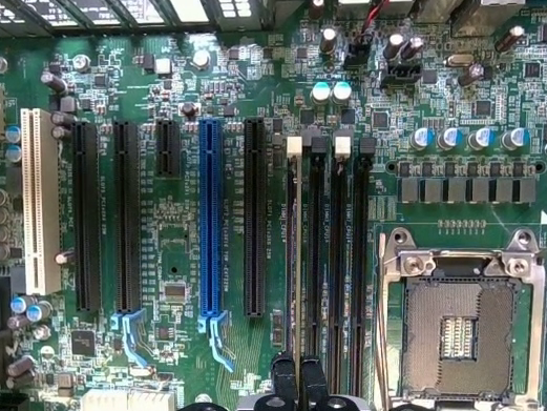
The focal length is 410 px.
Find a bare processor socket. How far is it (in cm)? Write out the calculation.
Pixel: (459, 337)
Edge pixels: (378, 324), (542, 330)
Span in pixels = sqrt((542 - 378)^2 + (330 - 324)^2) = 164 px
True span ≈ 7.6 cm
Distance from the camera = focal length * true span / span in pixels = 410 * 7.6 / 164 = 19.0 cm
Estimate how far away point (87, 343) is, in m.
0.206
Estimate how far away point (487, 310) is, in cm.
19.0
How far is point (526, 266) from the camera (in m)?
0.184
